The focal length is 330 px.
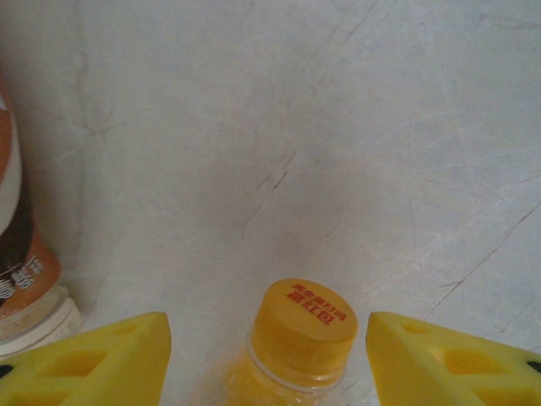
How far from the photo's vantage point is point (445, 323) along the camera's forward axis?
0.133 meters

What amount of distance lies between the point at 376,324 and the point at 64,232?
125 mm

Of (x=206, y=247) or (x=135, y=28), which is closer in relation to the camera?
(x=135, y=28)

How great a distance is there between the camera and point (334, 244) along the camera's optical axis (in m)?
0.127

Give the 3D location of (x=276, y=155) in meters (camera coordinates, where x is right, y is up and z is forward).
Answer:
(0.004, 0.017, 0.119)

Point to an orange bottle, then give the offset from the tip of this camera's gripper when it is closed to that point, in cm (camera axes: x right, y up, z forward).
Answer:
(306, 320), offset (1.1, 0.2, 0.1)

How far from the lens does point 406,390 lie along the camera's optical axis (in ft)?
0.228

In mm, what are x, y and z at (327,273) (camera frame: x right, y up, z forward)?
(24, -27, 131)

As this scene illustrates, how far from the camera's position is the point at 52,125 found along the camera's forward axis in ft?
0.404

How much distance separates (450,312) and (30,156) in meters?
0.176

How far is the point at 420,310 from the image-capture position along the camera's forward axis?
0.133 metres

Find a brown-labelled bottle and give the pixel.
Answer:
[21,254]

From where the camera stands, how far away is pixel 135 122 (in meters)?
0.120

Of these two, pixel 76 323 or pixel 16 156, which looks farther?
pixel 76 323

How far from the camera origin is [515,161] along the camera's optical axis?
11.2cm

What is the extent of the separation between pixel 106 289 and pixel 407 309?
0.127 m

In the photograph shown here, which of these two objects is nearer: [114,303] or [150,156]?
[150,156]

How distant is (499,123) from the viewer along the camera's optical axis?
108 mm
